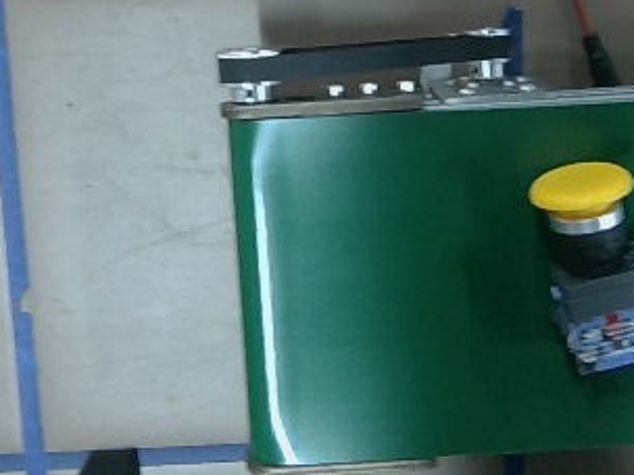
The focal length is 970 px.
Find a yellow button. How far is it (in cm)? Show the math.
Location: (578, 188)
Edge pixels: (530, 190), (630, 190)
Size in the image = 630 − 530 = 100 px
Actual size ≈ 3.8 cm
Depth = focal length × actual size / size in the image = 970 × 3.8 / 100 = 36.9 cm
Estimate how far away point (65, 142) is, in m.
0.456
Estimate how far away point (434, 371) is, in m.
0.399
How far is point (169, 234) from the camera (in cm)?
46.4
